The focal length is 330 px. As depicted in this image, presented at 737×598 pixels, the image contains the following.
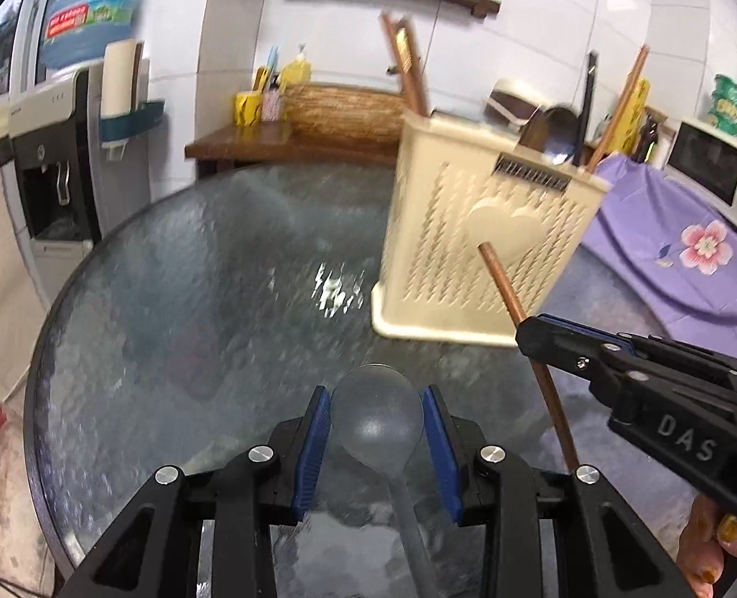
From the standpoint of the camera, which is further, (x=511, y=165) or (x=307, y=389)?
(x=307, y=389)

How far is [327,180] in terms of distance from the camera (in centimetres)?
50.4

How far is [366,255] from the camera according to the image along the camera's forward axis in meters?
0.335

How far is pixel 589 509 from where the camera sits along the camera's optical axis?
4.9 centimetres

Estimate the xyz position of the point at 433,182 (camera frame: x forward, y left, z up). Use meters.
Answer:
(0.169, -0.036, 0.065)

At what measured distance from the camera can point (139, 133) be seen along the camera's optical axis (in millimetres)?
514

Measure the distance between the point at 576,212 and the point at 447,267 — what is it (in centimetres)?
9.8

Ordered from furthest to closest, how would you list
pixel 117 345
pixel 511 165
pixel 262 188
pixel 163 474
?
1. pixel 262 188
2. pixel 117 345
3. pixel 511 165
4. pixel 163 474

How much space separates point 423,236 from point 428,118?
0.084 m

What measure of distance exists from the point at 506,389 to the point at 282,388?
16.2 centimetres

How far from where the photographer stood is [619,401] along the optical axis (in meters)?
0.069

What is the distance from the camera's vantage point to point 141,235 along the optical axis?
0.307 meters

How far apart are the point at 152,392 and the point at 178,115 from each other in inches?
31.24

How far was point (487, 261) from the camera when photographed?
0.183 meters

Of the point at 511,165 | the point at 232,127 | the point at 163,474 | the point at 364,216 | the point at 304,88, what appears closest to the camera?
the point at 163,474

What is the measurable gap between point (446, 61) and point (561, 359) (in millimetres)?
1148

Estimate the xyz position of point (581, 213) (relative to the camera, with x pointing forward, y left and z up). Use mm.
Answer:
(177, -141, 58)

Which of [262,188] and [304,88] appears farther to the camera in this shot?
[304,88]

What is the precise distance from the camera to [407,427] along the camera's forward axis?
0.389ft

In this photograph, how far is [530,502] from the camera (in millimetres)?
55

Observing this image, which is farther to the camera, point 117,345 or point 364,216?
point 364,216

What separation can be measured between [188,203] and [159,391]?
0.303m

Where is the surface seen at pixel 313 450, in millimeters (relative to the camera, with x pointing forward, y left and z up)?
(89, 17, -45)
